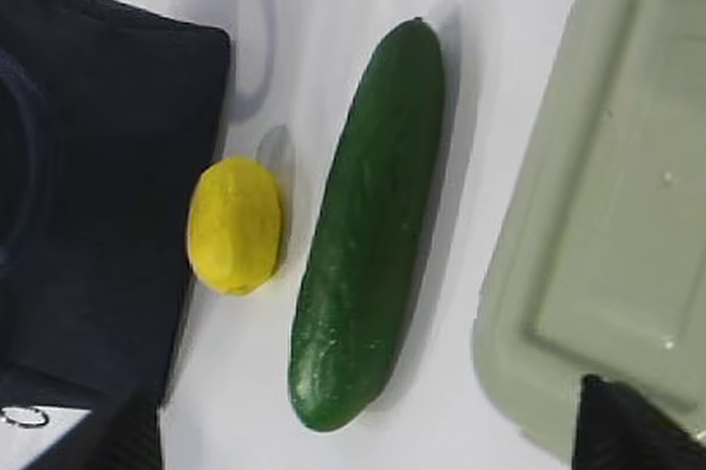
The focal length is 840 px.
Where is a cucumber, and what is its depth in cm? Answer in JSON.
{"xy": [357, 283], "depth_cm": 33.3}
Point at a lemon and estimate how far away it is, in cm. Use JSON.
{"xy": [235, 226], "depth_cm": 40.9}
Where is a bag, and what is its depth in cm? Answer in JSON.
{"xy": [16, 123], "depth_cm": 39.9}
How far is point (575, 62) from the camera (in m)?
0.23
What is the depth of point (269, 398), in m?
0.42
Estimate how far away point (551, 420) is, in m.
0.22
